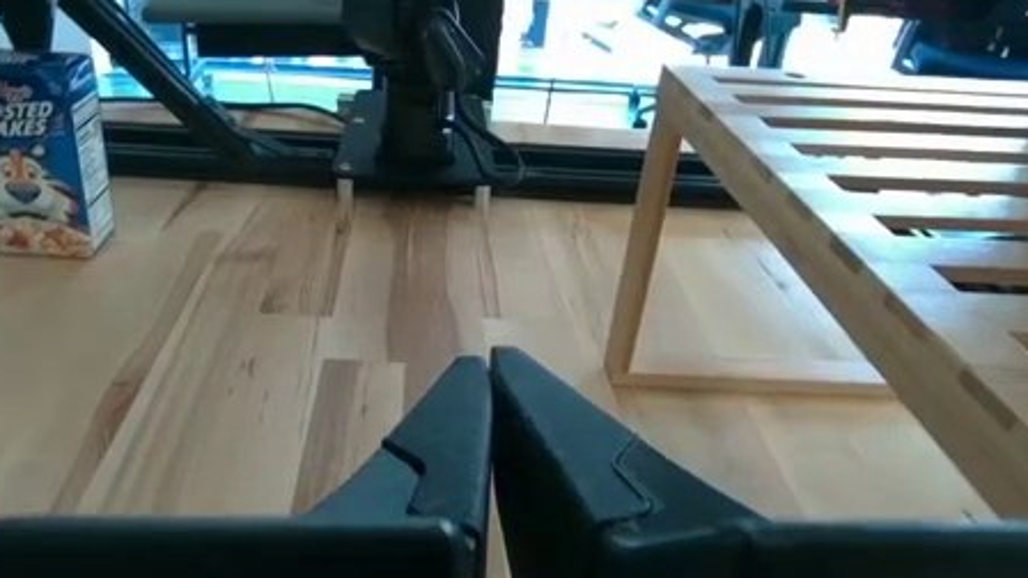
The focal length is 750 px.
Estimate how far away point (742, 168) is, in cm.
24.2
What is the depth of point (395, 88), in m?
0.573
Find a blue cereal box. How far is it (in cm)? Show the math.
Location: (33, 163)
Opposite edges: (19, 53), (43, 253)
Apparent size = √((43 - 19)² + (253 - 53)²) = 201 px
Real size ≈ 12.6 cm
Depth = focal length · real size / apparent size = 750 · 12.6 / 201 = 47.0 cm
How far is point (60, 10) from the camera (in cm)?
54.0
